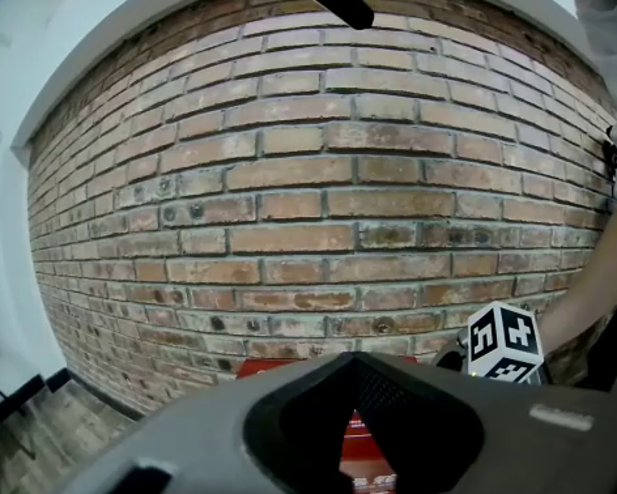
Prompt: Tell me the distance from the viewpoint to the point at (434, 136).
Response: The depth is 29.1 centimeters.

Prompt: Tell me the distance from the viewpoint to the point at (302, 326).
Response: The depth is 38.2 centimeters.

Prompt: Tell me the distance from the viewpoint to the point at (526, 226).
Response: The depth is 27.1 centimeters.

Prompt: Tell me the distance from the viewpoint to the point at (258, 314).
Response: The depth is 39.8 centimeters.

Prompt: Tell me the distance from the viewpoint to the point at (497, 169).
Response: The depth is 27.2 centimeters.

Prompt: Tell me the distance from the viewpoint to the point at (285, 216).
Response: The depth is 35.7 centimeters.

